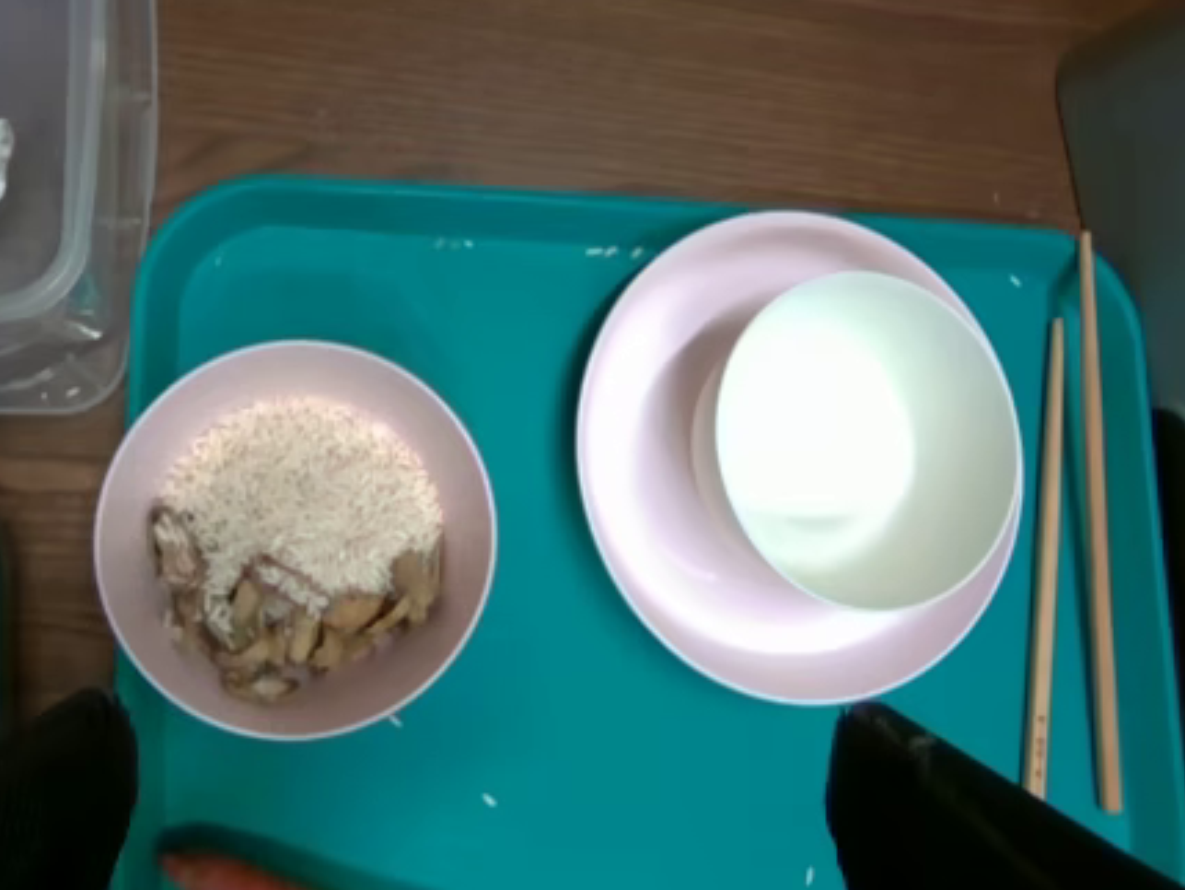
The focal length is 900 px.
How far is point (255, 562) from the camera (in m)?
0.287
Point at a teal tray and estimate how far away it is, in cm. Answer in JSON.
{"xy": [578, 786], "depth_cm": 32.7}
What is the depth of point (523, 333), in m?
0.344
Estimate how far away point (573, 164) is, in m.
0.360
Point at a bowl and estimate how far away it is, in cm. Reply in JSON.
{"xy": [327, 371], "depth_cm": 29.4}
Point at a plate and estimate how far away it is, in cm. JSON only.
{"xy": [794, 650], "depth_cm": 34.1}
